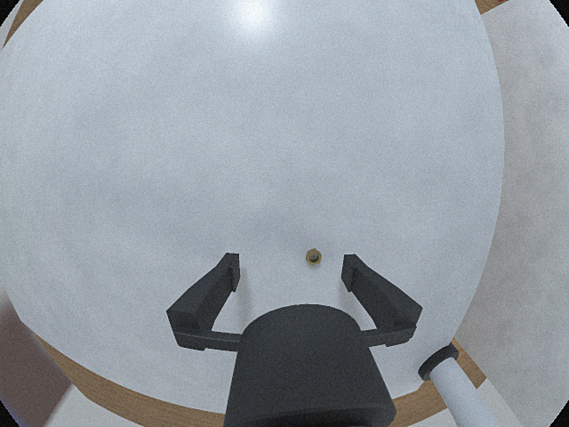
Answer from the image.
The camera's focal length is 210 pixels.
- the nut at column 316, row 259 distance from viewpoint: 191 mm
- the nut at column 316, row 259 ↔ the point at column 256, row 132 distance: 124 mm
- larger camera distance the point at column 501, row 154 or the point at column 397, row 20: the point at column 501, row 154
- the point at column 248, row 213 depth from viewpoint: 181 mm
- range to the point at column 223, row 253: 190 mm
